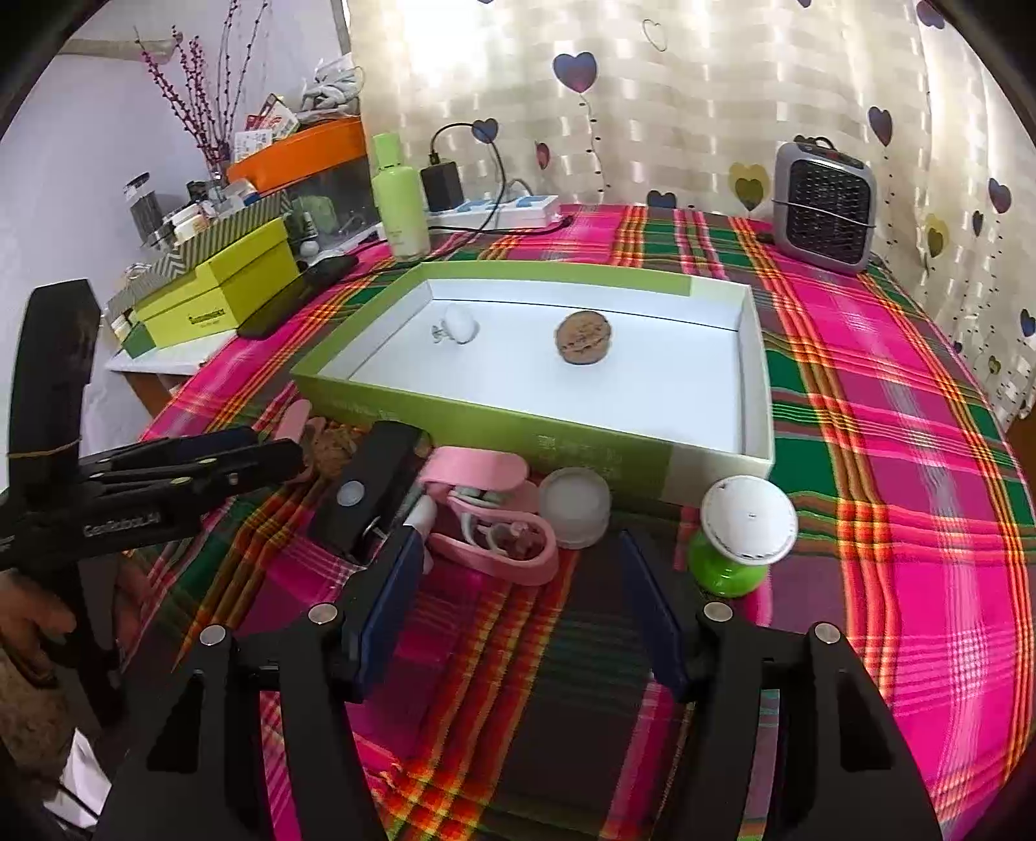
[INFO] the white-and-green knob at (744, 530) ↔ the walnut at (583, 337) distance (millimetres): 136
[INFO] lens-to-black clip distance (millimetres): 154
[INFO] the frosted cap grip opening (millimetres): 26
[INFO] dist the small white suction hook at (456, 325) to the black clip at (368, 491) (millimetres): 139
